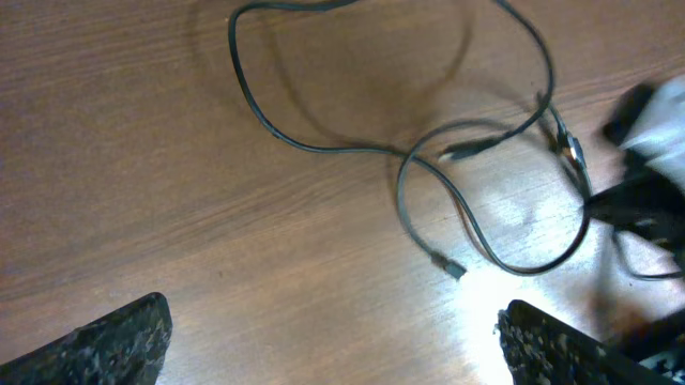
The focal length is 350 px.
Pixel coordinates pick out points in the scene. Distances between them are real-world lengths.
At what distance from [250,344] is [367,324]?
12.5cm

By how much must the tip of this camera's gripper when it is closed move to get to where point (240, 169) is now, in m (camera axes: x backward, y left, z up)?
(-0.241, 0.099, 0.057)

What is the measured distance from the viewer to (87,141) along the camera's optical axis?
30.9 cm

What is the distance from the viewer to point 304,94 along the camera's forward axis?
13.40 inches

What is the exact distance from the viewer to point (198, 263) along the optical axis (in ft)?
1.11

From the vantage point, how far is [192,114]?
32.3 centimetres

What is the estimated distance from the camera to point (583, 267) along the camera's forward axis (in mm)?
427

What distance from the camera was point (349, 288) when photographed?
371 millimetres

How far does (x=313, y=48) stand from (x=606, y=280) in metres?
0.45

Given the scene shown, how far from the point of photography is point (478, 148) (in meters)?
0.38

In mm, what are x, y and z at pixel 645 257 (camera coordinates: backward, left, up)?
(-446, -392, -83)

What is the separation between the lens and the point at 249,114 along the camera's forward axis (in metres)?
0.33

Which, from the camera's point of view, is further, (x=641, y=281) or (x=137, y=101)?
(x=641, y=281)

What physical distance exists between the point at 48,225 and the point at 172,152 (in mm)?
127

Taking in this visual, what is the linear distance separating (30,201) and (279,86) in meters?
0.24

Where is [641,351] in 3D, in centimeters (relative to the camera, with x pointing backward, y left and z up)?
(-45.6, -39.5, -21.0)

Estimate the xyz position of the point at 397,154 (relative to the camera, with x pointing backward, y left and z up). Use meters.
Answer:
(-0.364, -0.056, 0.040)

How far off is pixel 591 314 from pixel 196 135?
0.51 meters

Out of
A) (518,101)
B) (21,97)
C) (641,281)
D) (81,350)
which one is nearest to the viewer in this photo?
(81,350)

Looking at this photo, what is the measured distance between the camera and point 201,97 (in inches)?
12.72

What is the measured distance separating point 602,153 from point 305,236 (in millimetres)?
365

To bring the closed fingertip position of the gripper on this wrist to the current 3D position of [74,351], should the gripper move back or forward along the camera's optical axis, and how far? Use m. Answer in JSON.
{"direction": "back", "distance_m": 0.033}

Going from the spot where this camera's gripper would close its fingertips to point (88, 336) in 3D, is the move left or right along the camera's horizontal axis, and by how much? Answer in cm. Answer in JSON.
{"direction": "left", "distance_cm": 4.9}

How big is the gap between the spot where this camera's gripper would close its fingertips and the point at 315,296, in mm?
282

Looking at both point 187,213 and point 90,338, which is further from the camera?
point 187,213

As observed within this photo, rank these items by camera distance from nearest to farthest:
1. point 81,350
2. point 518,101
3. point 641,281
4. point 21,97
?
1. point 81,350
2. point 21,97
3. point 518,101
4. point 641,281

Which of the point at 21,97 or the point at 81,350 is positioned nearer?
the point at 81,350
